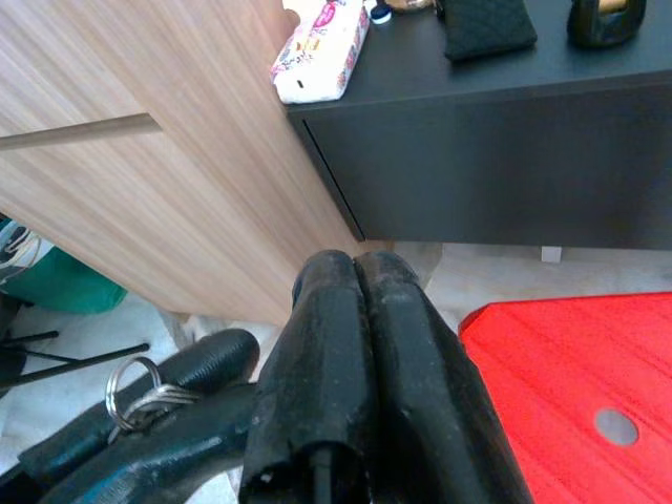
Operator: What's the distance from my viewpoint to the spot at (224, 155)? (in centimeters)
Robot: Approximately 51.8 cm
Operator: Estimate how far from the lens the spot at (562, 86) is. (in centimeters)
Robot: Approximately 46.1 cm
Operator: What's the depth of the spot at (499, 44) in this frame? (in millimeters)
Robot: Approximately 500 mm
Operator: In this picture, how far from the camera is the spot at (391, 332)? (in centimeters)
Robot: Approximately 6.5 cm
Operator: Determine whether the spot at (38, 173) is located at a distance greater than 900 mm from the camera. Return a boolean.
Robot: False
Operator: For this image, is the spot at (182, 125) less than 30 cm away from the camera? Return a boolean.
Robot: False
